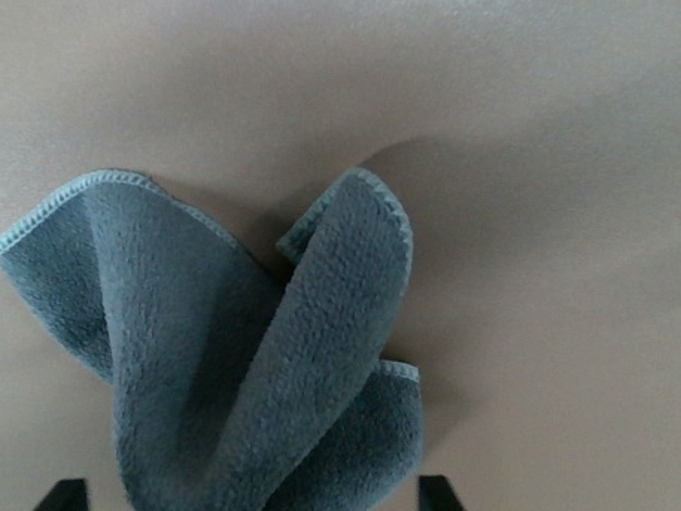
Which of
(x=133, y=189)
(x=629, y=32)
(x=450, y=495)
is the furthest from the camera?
(x=133, y=189)

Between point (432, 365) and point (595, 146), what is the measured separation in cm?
9.8

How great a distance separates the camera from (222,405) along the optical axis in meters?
0.172

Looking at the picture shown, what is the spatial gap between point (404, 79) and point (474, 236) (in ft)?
0.197

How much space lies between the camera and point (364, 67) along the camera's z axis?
0.624 ft

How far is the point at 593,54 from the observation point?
186mm

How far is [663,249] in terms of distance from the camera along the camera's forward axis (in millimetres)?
208

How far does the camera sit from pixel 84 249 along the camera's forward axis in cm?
21.6

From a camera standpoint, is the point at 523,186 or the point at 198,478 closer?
the point at 198,478

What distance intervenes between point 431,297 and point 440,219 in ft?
0.100

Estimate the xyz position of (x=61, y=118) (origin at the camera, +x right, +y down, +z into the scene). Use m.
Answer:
(-0.100, -0.049, 0.201)

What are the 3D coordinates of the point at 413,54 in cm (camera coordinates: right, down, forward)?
(2.3, -6.4, 18.8)

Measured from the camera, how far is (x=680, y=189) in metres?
0.200

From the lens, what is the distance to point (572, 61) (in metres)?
0.187

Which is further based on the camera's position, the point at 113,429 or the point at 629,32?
the point at 629,32

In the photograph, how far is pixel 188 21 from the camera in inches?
7.38

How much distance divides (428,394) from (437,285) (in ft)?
0.159

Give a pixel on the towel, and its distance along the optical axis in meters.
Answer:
(245, 407), 0.156 meters
